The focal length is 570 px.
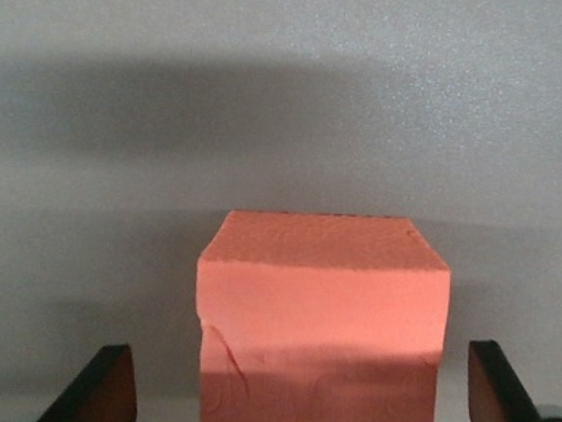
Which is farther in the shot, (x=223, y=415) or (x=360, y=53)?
(x=360, y=53)

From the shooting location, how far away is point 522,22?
169mm

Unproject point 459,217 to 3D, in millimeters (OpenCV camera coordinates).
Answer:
(57, 2, 180)

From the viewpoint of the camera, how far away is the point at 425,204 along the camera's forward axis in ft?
0.59

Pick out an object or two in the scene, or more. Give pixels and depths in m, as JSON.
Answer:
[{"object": "block", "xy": [320, 371], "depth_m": 0.141}]

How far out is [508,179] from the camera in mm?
177

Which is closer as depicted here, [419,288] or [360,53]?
[419,288]

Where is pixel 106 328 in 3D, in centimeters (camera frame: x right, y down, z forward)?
(-5.5, 3.7, 19.3)

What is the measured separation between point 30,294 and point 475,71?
156mm

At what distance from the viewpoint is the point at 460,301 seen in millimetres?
187

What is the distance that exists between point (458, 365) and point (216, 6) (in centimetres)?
14.1

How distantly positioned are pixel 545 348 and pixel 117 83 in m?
0.16

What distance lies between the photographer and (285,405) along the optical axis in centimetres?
14.3

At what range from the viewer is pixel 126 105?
17.8cm

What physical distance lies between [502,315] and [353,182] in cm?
6.7

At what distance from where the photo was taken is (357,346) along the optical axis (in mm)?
139

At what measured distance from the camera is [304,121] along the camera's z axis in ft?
0.58
